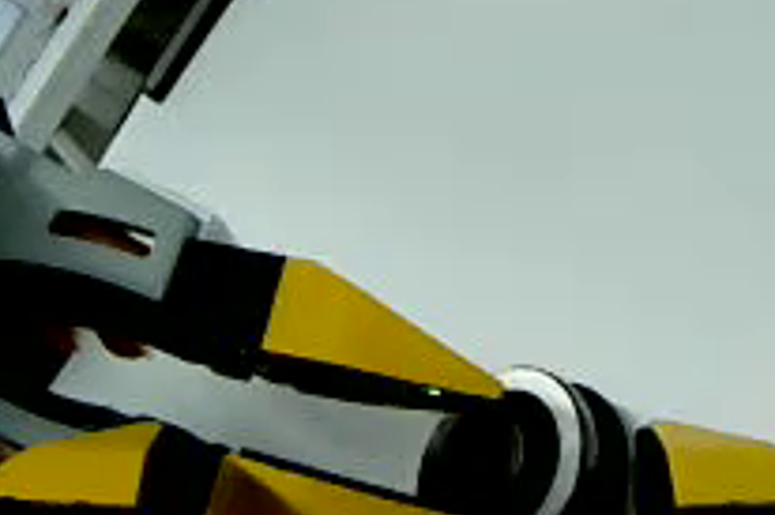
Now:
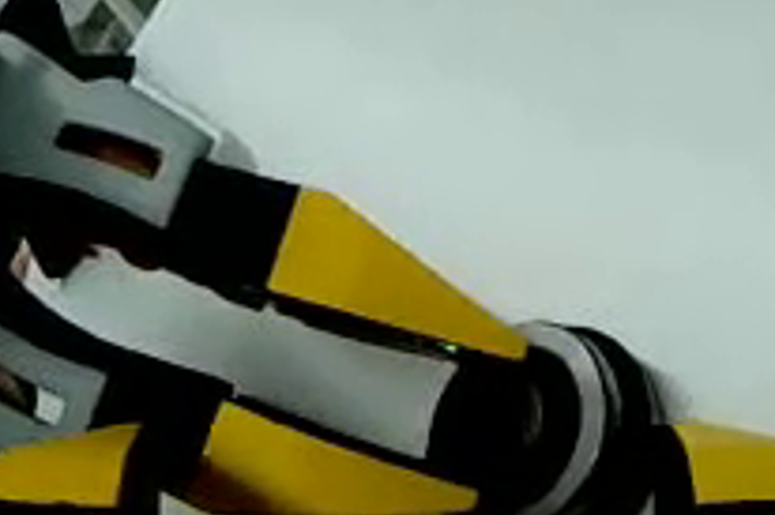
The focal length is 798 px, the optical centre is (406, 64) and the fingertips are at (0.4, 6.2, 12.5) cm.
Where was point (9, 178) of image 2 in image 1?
[5, 262]
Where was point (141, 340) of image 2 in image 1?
[139, 408]
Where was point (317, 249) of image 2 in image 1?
[307, 311]
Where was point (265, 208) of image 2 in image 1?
[255, 277]
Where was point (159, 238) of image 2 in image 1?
[155, 310]
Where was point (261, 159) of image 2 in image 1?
[245, 241]
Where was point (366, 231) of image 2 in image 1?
[352, 293]
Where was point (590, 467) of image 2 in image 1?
[571, 489]
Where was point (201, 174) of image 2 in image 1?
[192, 250]
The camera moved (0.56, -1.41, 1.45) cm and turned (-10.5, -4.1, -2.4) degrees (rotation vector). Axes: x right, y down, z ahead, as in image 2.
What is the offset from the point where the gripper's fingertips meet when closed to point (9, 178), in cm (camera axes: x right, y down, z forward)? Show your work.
In image 1: (5, 262)
Lens distortion: too large to triangulate
Depth by eye: about 14.6 cm
Right of the camera: about -8.0 cm
Down from the camera: about 2.3 cm
Offset = (right, down, depth) - fingertips = (-8.0, 2.3, 14.6) - (0.4, 6.2, 12.5) = (-8.4, -3.9, 2.1) cm
Would the fingertips close on that exact spot? no
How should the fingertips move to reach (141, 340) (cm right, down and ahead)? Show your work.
In image 1: (139, 408)
Lens distortion: too large to triangulate
Depth by eye: about 32.1 cm
Right of the camera: about -11.6 cm
Down from the camera: about 12.1 cm
Offset = (right, down, depth) - fingertips = (-11.6, 12.1, 32.1) - (0.4, 6.2, 12.5) = (-12.0, 5.9, 19.6) cm
Would the fingertips close on that exact spot? no
